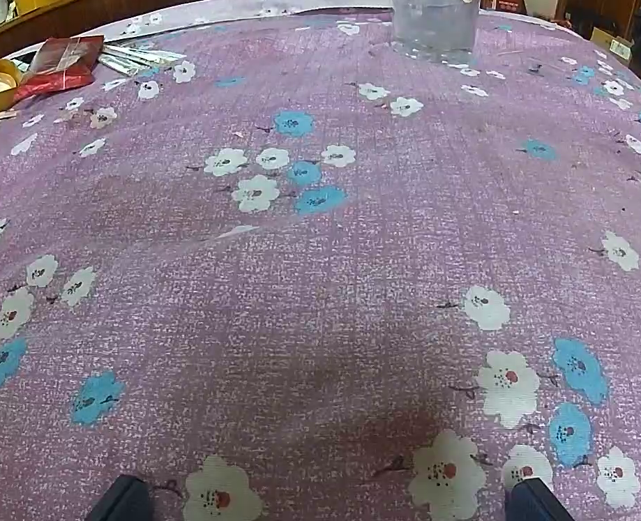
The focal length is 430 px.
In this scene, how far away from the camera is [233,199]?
0.645 ft

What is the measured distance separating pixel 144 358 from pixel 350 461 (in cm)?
7.7

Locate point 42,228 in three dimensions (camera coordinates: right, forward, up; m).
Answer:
(-0.146, 0.193, 0.025)

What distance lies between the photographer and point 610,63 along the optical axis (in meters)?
0.397

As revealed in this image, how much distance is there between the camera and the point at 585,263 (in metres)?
0.166

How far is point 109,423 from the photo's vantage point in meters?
0.117

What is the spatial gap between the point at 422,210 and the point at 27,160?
268mm

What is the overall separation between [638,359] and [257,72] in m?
0.317

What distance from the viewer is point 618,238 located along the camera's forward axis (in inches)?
7.13

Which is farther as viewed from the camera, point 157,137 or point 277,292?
point 157,137

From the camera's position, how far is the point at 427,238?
0.174 m

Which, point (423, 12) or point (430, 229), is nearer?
point (430, 229)

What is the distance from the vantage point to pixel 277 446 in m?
0.112

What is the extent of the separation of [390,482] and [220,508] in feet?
0.157

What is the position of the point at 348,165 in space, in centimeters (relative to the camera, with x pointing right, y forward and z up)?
(1.4, 21.5, 4.9)

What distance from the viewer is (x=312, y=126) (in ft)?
0.813

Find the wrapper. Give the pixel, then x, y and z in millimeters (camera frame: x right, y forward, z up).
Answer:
[61,63], at (-276, 372, 234)

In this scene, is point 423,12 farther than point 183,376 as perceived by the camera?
Yes
